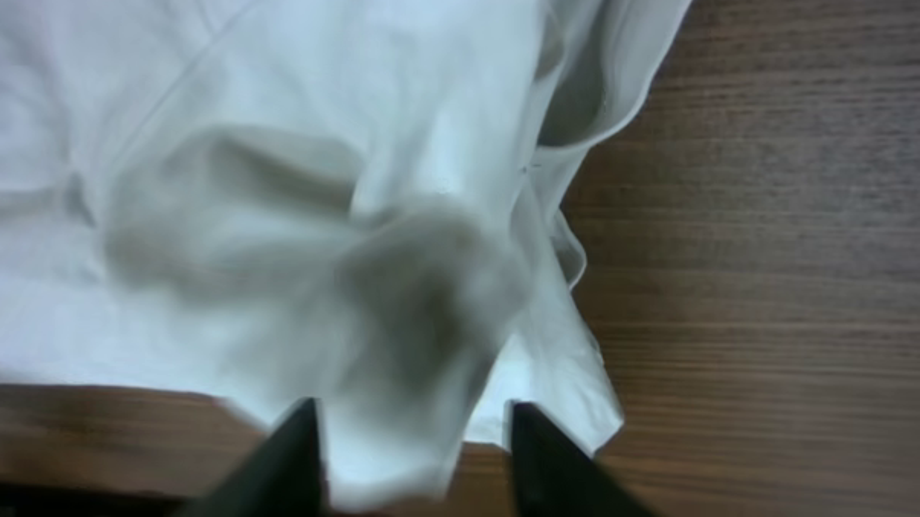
Input: The white cloth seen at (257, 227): offset from the fingertips, in the hand frame, in cm?
Output: 5.5 centimeters left, 0.8 centimeters up and 7.5 centimeters forward
